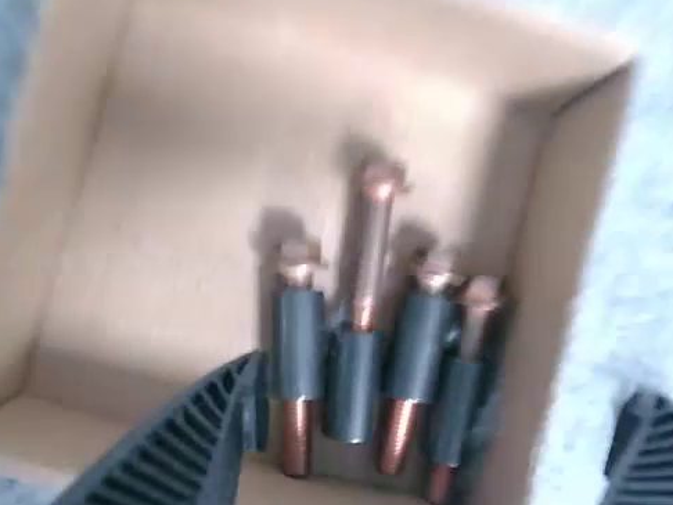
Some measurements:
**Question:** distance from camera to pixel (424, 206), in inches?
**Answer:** 8.6 inches

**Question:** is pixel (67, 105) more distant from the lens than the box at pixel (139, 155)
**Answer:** no

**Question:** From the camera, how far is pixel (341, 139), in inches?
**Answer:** 8.5 inches

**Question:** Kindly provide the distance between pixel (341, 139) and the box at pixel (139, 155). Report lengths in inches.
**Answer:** 2.7 inches

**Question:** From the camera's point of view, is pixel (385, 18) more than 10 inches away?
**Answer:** no

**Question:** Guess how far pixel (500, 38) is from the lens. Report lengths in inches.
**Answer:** 7.3 inches

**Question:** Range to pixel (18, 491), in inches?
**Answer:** 7.9 inches

